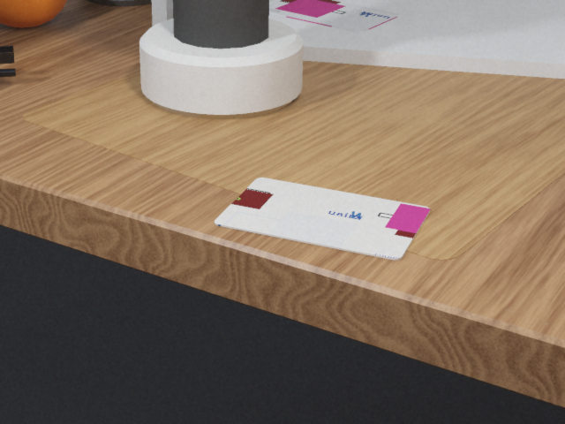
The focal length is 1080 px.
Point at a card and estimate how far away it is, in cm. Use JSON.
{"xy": [326, 217], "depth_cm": 48.5}
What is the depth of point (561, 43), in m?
0.697
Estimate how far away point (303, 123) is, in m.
0.590
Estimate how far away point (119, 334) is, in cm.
153.6
